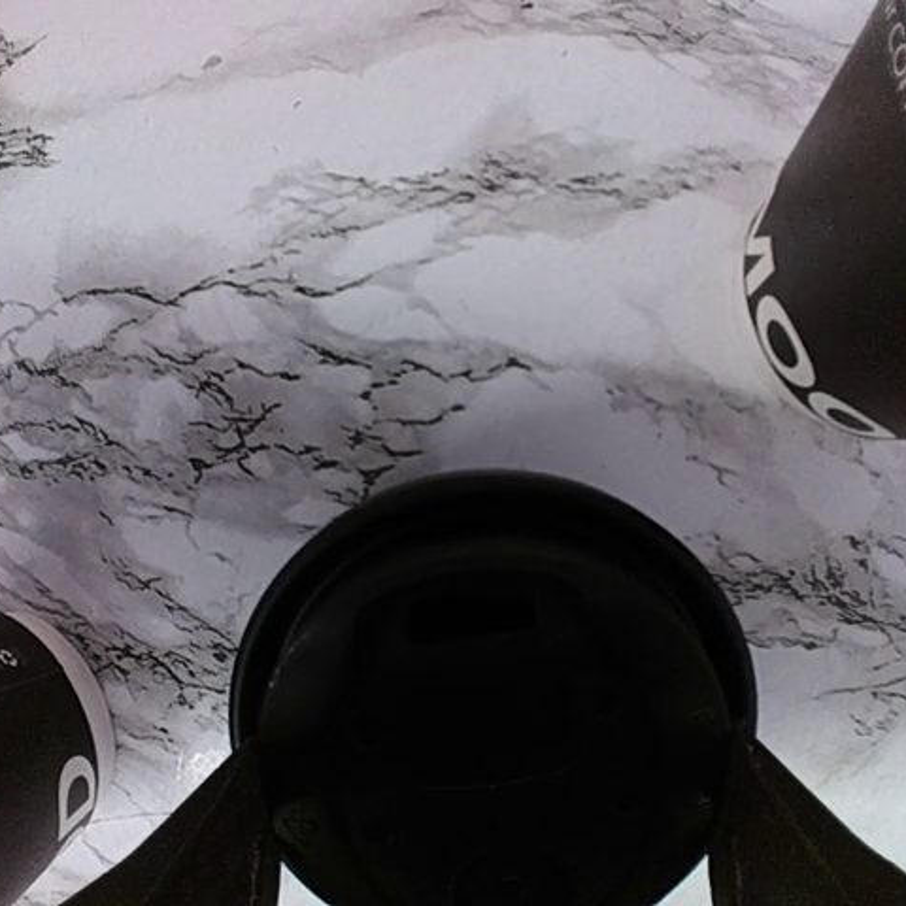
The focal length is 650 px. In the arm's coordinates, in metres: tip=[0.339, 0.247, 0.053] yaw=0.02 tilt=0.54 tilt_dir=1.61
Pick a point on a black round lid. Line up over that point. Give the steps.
Black round lid: pixel (495, 678)
Going straight down, the gripper lands at: (493, 777)
Gap right in the picture ≈ 0.000 m
Gap up in the picture ≈ 0.019 m
Picture right, in the arm's axes = (cos(yaw), sin(yaw)) = (cos(0.02), sin(0.02)) = (1.000, 0.020)
Picture up, in the arm's axes = (-sin(yaw), cos(yaw)) = (-0.020, 1.000)
Move = gap right × picture right + gap up × picture up = 0.000 × (1.000, 0.020) + 0.019 × (-0.020, 1.000) = (0.000, 0.019) m
New position = tip + move = (0.339, 0.247) + (0.000, 0.019) = (0.339, 0.266) m
Distance to move = √(0.000² + 0.019²) = 0.019 m
Already lined up (within 0.02 m)? 0.019 < 0.02, so yes
